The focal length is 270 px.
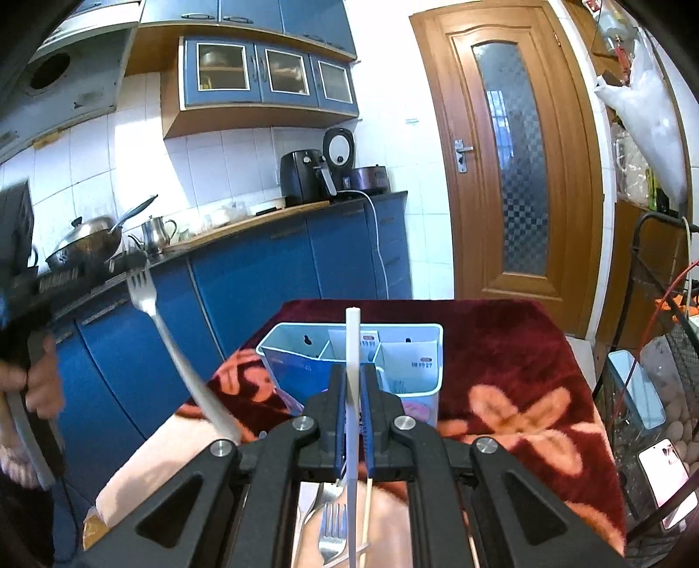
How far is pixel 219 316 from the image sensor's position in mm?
747

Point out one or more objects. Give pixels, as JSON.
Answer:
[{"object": "pale blue utensil holder", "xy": [279, 350]}]

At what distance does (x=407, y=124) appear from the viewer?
1.250 meters

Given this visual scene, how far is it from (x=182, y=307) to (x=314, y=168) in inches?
34.57

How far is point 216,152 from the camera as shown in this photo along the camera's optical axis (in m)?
1.054

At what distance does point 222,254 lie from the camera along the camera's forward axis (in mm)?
723

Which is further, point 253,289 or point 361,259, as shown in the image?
point 361,259

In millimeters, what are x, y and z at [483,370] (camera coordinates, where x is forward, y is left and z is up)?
(320, -178, -91)

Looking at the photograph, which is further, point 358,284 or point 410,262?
point 410,262

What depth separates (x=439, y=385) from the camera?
231mm

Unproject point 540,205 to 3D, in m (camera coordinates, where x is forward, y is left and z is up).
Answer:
(1.012, -0.936, 0.481)

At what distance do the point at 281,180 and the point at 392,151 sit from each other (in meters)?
0.678

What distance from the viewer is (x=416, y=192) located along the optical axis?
4.686 feet

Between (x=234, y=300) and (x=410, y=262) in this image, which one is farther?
(x=410, y=262)

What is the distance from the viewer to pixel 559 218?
0.968 meters

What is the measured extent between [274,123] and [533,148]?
134.8cm

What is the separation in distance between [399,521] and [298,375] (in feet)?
0.554

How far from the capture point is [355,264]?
1.228 m
